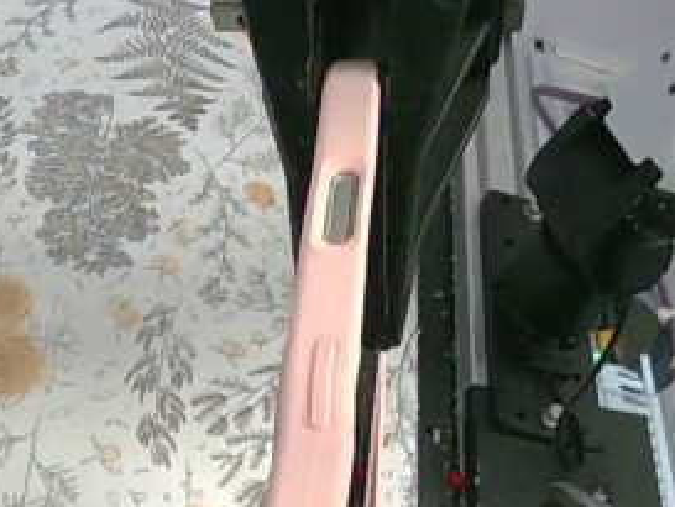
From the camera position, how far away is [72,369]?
503 millimetres

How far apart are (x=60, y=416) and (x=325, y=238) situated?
1.153 feet

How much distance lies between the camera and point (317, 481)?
0.135m

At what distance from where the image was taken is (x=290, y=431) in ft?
0.466

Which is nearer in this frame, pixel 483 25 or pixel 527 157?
pixel 483 25

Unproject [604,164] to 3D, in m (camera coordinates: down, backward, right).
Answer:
(-0.045, -0.533, 0.141)

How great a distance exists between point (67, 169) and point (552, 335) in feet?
1.043

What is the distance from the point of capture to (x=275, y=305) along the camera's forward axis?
22.74 inches

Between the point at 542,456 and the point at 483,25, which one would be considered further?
the point at 542,456

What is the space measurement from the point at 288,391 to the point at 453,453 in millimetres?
434

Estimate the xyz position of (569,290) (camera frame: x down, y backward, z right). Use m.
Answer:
(0.024, -0.591, 0.138)

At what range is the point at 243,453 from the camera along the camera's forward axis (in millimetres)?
503

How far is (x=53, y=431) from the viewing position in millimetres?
475

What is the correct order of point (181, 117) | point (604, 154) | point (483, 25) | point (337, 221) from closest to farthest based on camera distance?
point (337, 221) < point (483, 25) < point (604, 154) < point (181, 117)

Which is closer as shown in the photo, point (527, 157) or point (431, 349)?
point (431, 349)

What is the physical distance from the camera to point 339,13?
0.681 feet

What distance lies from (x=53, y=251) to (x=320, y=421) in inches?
17.30

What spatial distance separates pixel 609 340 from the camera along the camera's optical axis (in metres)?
0.619

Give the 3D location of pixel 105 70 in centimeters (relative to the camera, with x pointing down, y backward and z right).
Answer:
(-12.3, -66.6, -15.9)

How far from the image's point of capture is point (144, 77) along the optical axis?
2.215 feet

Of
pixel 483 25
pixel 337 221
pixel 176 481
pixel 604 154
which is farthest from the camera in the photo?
pixel 604 154

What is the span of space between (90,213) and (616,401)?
1.136ft

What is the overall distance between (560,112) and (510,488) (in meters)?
0.367
